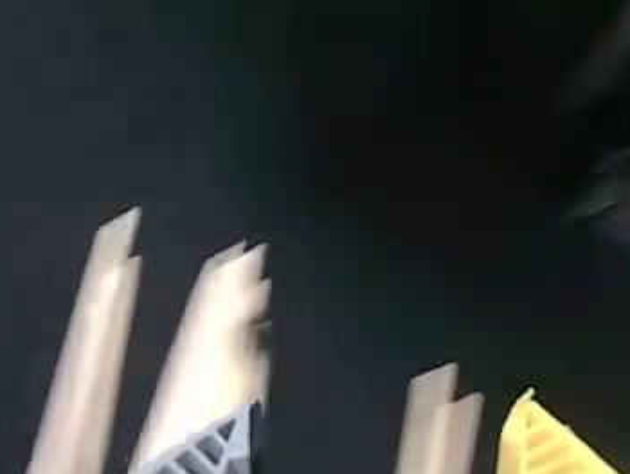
Input: I'd like to know the distance between pixel (477, 287) and pixel (535, 343). I need it in metres. Use a full sentence.
Output: As the crow flies, pixel (477, 287) to pixel (535, 343) is 0.036m.
Input: Estimate the distance between the camera and pixel (252, 105). I need it in metres. Use a full sentence.
Output: The range from the camera to pixel (252, 105) is 0.409m.
Input: Which sits further from the lens, pixel (213, 9) or pixel (423, 354)? Use a full sentence.
Output: Between pixel (213, 9) and pixel (423, 354), the one that lies farther from the camera is pixel (213, 9).
Input: does pixel (137, 123) sit further than 0.2m away from the lens
Output: Yes
Input: depth of pixel (535, 343)
I need it in metres. Use a full sentence.
Output: The camera's distance to pixel (535, 343) comes out to 0.374m.
Input: camera to pixel (477, 287) distance pls
I need it in metres. Use a full sentence.
Output: Pixel (477, 287) is at a depth of 0.383m.
Input: How far away from the viewer does pixel (94, 71) sit in metres? Use a full sentence.
Output: In this image, the depth of pixel (94, 71) is roughly 0.399m.
